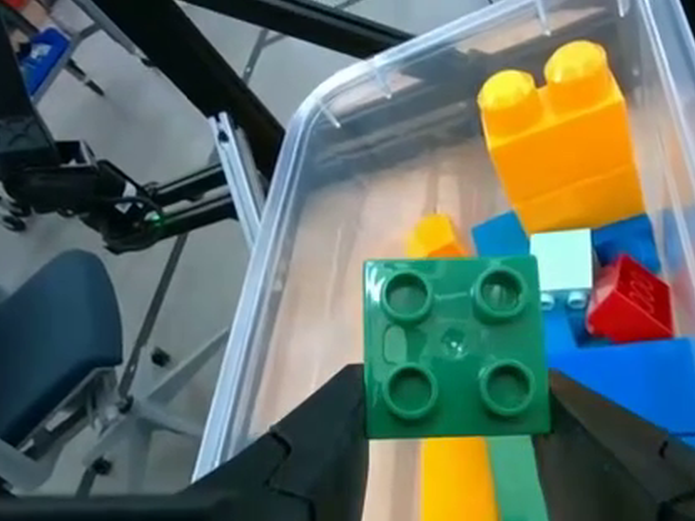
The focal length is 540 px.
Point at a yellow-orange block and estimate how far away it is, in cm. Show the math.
Position in the image: (555, 127)
Endpoints: (487, 142), (621, 96)
Apparent size = sqrt((621 - 487)**2 + (142 - 96)**2) = 142 px
Physical size ~ 6.2 cm
Depth = focal length * physical size / apparent size = 540 * 6.2 / 142 = 23.6 cm
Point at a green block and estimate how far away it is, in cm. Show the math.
Position in the image: (455, 346)
Endpoints: (365, 350), (544, 344)
Apparent size = sqrt((544 - 365)**2 + (350 - 344)**2) = 179 px
Physical size ~ 3.1 cm
Depth = focal length * physical size / apparent size = 540 * 3.1 / 179 = 9.4 cm
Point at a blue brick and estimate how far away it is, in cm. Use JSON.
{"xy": [640, 374], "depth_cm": 22.4}
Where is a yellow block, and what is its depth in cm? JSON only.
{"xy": [458, 508], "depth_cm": 25.7}
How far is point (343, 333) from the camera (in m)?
0.404
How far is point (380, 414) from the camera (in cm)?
9.1
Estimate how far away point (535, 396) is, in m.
0.091
